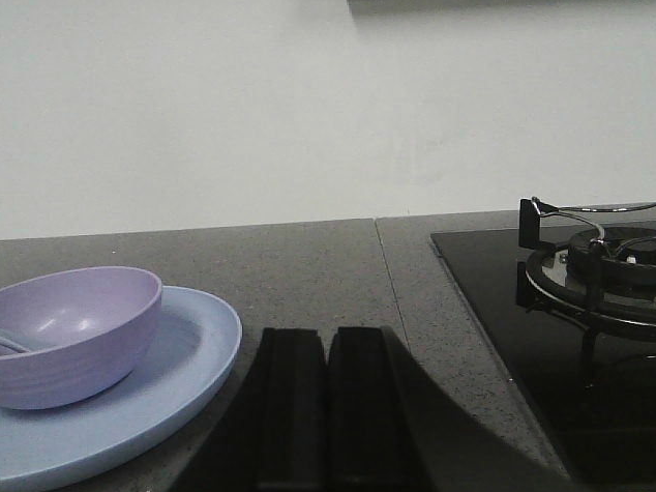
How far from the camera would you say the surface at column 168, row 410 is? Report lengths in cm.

30.6 centimetres

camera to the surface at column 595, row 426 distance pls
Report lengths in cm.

27.7 centimetres

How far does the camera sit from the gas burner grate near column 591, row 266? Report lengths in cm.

40.7 centimetres

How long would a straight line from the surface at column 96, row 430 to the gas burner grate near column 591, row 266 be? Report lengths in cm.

36.5 centimetres

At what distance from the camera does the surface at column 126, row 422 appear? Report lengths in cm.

29.9 centimetres

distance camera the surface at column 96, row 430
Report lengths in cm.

29.4 centimetres

